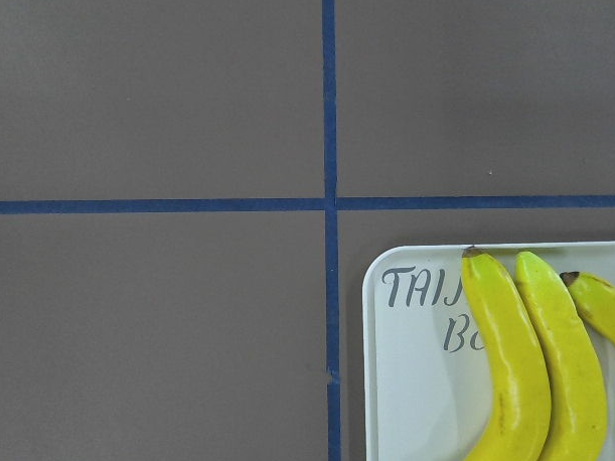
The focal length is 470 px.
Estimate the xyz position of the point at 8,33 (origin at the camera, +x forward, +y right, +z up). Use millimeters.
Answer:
(358, -228, 150)

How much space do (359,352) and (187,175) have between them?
193mm

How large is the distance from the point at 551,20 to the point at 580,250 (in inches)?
7.35

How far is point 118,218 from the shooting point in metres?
0.361

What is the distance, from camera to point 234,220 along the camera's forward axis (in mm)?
365

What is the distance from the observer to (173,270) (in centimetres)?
36.3

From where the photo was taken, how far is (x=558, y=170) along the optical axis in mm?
376

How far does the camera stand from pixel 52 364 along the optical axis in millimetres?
359

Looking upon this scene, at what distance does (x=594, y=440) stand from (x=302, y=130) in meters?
0.317

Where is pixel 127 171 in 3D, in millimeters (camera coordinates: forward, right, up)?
(361, -138, 45)

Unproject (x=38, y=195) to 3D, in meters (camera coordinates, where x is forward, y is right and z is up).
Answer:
(0.359, -0.205, 0.026)

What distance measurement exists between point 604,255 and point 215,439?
0.344 metres

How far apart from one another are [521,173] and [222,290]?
0.255 metres

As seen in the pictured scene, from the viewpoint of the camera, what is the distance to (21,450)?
1.174 ft

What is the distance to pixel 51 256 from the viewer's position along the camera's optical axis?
0.359 meters

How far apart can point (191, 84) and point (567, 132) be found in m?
0.301

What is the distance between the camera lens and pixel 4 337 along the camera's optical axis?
0.358 meters

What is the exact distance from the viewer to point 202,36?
363 mm
